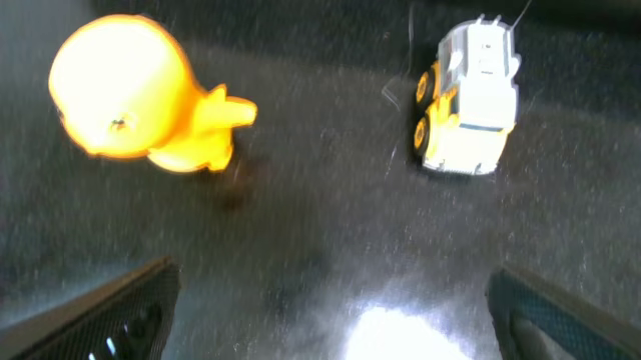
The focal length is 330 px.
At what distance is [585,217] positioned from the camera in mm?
274

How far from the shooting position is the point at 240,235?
265 millimetres

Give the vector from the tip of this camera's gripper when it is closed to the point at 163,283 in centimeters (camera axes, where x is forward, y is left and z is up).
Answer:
(0.1, 4.5, 0.5)

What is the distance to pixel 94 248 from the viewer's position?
10.27 inches

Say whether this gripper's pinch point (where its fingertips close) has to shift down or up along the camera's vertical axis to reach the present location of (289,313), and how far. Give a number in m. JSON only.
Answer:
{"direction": "down", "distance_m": 0.066}

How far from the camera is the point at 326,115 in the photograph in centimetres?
29.5

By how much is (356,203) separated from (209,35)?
21.9cm

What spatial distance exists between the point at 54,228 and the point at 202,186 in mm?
125

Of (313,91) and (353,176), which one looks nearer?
(353,176)

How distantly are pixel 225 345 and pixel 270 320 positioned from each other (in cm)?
3.8

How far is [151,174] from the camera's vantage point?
278 millimetres

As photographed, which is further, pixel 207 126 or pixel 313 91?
pixel 313 91

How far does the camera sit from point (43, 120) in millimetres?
293

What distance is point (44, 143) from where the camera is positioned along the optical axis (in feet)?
0.942

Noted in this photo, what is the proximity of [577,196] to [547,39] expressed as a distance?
16.2 centimetres

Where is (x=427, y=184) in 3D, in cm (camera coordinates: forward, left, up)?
(27.9, -9.8, -0.3)

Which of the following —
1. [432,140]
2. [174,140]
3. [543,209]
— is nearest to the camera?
[174,140]

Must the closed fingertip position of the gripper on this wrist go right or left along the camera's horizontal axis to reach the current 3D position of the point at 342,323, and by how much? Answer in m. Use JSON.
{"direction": "right", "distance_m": 0.022}

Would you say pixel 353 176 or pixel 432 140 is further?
pixel 353 176

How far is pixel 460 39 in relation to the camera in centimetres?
24.0

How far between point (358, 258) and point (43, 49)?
0.360 metres

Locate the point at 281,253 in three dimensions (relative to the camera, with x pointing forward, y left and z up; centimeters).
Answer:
(26.1, 2.5, -5.8)

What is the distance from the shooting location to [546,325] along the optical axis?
69 millimetres

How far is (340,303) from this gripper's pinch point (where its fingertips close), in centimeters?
16.8

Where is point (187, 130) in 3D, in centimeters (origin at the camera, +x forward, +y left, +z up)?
(19.3, 7.5, 3.0)

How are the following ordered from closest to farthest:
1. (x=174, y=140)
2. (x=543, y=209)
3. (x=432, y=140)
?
(x=174, y=140)
(x=432, y=140)
(x=543, y=209)

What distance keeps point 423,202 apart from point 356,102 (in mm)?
108
